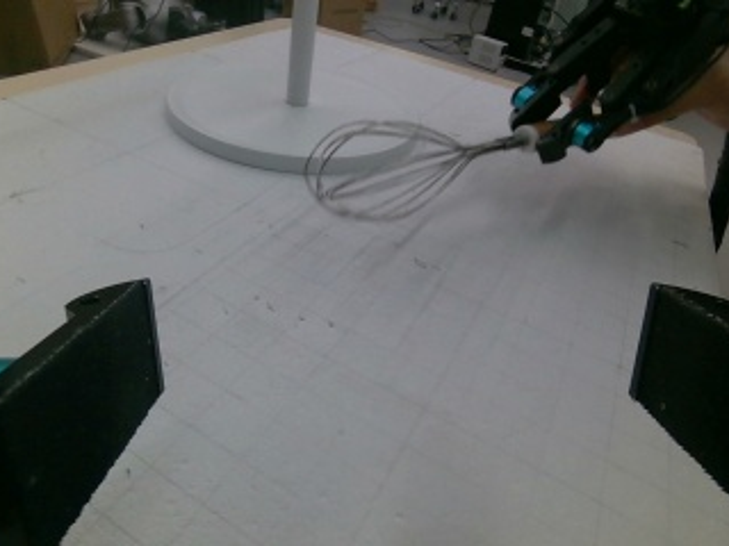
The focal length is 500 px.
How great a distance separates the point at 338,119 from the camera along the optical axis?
15.83 inches

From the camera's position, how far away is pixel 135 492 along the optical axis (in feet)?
0.520

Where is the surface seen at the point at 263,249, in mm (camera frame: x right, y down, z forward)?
(-56, -13, 270)

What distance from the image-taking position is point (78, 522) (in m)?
0.148

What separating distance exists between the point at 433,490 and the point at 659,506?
8.7cm

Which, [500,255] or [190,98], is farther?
[190,98]

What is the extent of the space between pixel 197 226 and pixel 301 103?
18.0 centimetres

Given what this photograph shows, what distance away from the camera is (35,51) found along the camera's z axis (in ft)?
5.966

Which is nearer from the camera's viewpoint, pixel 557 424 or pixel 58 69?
pixel 557 424

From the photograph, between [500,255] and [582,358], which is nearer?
[582,358]

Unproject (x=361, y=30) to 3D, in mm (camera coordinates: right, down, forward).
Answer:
(-23, -1459, 2965)

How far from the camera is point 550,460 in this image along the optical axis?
0.644ft

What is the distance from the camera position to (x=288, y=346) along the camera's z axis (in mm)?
219

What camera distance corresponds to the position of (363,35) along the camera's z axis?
3015 mm

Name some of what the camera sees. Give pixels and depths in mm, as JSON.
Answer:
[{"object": "whisk", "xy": [399, 171], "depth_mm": 370}, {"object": "stand", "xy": [260, 112], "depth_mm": 388}]

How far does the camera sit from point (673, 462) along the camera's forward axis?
20.5 centimetres

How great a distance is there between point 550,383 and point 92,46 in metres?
2.524

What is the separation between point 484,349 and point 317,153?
18.5 cm
